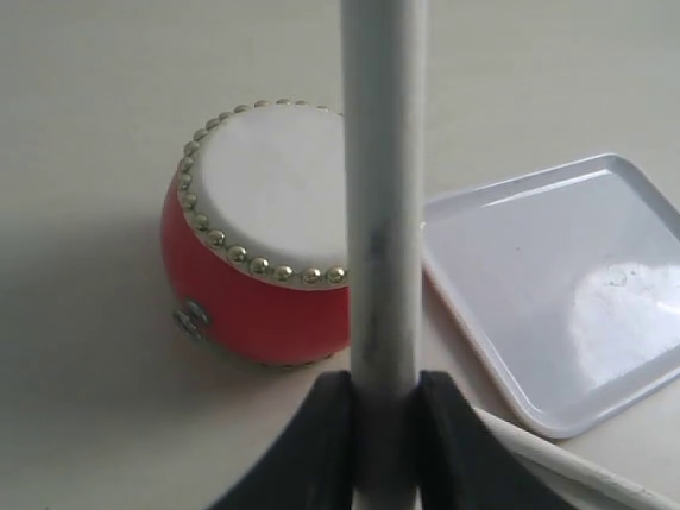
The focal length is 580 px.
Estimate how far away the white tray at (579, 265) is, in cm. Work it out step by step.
Real size ≈ 19.3 cm
Opposite edges: (526, 176), (654, 389)
Apparent size = sqrt((654 - 526)^2 + (389 - 176)^2) = 249 px
Depth = focal length * real size / apparent size = 580 * 19.3 / 249 = 45.0 cm
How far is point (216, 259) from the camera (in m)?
0.271
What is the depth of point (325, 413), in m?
0.096
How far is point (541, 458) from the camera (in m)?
0.347
